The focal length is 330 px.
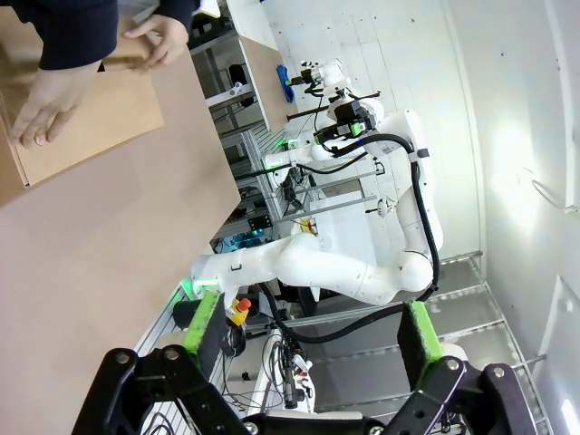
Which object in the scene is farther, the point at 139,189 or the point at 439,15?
the point at 439,15

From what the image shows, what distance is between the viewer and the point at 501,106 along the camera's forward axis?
2.19m

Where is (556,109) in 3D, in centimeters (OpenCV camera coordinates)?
(161.0, -68.2, 142.6)

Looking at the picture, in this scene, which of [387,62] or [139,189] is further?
[387,62]

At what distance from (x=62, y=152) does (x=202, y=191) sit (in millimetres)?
540

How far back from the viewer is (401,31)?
2.69 m

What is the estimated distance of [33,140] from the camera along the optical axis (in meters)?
0.30

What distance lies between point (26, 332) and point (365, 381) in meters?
2.87

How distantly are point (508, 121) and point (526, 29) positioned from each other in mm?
863

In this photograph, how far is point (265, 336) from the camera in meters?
1.27

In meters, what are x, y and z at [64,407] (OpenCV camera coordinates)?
(-0.325, 0.267, 0.339)

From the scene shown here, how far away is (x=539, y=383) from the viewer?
2.14 meters

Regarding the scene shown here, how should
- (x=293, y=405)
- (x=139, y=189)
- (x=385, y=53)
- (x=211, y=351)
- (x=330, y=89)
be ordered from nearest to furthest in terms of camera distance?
(x=211, y=351) < (x=139, y=189) < (x=293, y=405) < (x=330, y=89) < (x=385, y=53)

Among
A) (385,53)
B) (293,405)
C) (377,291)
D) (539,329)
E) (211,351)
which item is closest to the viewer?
(211,351)

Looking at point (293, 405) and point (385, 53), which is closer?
point (293, 405)

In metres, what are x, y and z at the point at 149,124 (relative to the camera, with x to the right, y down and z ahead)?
(-0.257, -0.178, 0.546)

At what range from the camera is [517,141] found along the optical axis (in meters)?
2.10

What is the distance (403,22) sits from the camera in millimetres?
2646

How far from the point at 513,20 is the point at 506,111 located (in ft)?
2.64

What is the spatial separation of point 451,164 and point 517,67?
1.52m

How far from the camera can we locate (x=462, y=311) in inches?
118.34

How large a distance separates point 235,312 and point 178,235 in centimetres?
43.1

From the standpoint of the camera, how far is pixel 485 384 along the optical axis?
0.269 feet
